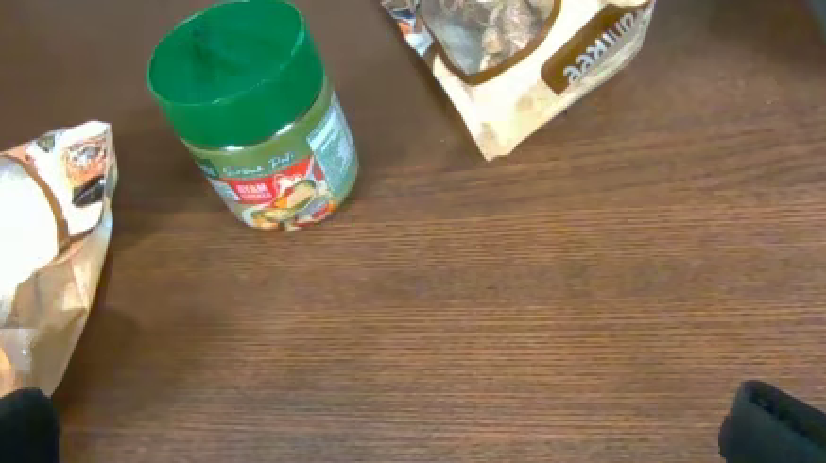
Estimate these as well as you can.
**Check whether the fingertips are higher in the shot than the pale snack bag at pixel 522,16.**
No

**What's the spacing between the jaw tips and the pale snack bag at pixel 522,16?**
About 24.1 centimeters

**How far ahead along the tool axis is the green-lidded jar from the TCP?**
About 15.6 centimeters

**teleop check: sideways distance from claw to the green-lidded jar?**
Left by 6.7 centimeters

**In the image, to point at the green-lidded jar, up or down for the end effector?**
Up

